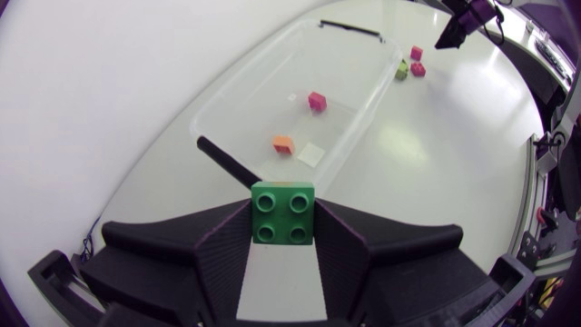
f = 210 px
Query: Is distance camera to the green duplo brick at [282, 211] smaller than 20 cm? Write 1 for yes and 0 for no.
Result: 1
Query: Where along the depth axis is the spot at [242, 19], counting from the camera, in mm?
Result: 547 mm
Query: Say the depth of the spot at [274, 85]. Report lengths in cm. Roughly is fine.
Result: 34 cm
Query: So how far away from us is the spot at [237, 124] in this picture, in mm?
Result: 310 mm
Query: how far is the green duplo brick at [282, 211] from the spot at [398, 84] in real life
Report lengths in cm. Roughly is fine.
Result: 46 cm
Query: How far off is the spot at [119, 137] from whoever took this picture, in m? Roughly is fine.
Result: 0.44 m
